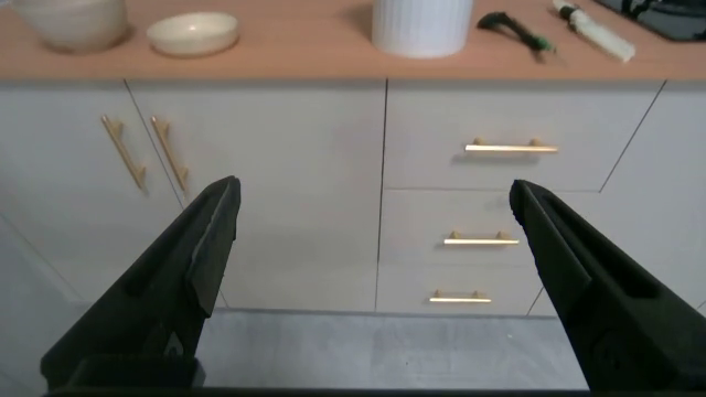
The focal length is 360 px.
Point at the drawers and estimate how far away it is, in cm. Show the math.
Position in the image: (496, 121)
Endpoints: (386, 136), (631, 136)
Size in the image = 631 - 386 = 245 px
Actual size ≈ 37.5 cm
Depth = focal length * actual size / size in the image = 360 * 37.5 / 245 = 55.1 cm
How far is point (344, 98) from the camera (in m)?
0.513
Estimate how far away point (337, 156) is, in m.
0.584
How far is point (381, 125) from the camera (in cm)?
54.2
